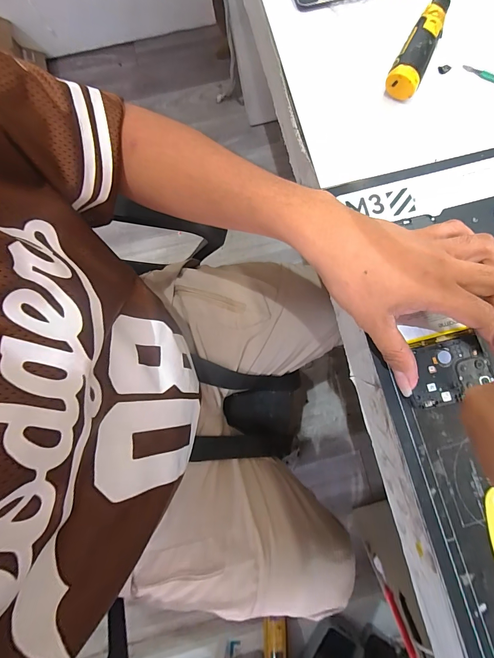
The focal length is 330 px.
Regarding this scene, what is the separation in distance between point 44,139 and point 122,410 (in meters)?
0.217

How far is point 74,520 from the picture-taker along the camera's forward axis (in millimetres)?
261

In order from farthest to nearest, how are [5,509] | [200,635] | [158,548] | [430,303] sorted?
[200,635] → [158,548] → [430,303] → [5,509]

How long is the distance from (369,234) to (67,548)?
0.287 metres

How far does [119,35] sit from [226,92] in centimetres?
45.7

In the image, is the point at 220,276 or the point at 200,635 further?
the point at 200,635

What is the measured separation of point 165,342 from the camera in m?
0.363

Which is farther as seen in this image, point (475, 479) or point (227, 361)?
point (227, 361)

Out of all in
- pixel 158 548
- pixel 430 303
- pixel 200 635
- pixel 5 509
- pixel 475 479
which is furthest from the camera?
pixel 200 635

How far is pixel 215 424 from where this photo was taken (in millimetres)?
523

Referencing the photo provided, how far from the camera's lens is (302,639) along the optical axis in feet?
3.164

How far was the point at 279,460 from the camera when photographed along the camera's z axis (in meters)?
0.597

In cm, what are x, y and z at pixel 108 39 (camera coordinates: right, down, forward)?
(-51.0, -110.3, 114.8)

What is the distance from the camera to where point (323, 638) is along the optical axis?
94.2cm

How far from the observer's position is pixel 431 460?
26.5 centimetres

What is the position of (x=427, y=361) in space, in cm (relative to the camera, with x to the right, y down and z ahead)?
(15.3, 2.3, 26.2)

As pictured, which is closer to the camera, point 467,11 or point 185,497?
point 467,11

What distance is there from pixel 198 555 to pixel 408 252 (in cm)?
44.0

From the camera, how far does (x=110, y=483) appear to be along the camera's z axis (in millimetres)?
289

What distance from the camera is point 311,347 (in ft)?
1.779

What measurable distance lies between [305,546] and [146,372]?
1.201ft

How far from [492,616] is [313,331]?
34.9 centimetres

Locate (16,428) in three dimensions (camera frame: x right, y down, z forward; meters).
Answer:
(-0.108, 0.043, 0.188)
